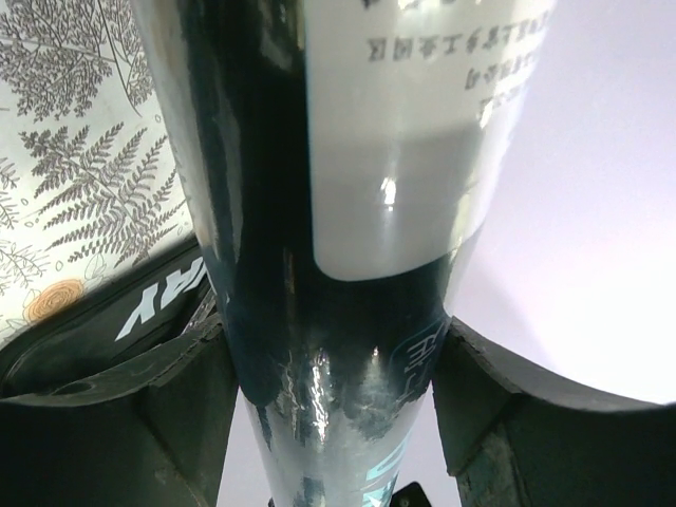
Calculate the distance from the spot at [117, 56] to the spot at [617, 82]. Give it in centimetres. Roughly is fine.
56 centimetres
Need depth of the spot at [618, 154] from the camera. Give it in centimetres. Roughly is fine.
56 centimetres
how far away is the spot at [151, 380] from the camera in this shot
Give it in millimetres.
76 millimetres
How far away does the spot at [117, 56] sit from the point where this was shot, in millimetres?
207 millimetres
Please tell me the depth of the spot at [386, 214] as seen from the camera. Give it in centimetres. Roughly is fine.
7 centimetres
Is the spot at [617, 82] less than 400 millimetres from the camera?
No
